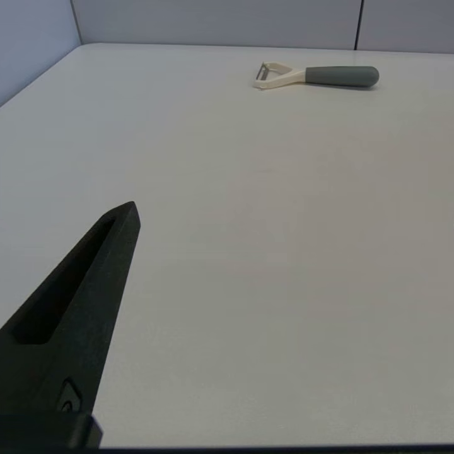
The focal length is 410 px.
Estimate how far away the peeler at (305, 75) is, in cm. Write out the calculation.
Physical size ≈ 14.4 cm
Edges: (256, 75), (378, 75)
Size in pixels = 378 - 256 = 122 px
Depth = focal length * physical size / size in pixels = 410 * 14.4 / 122 = 48.4 cm
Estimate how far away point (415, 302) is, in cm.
23.9
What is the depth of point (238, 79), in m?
0.496
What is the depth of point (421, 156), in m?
0.366
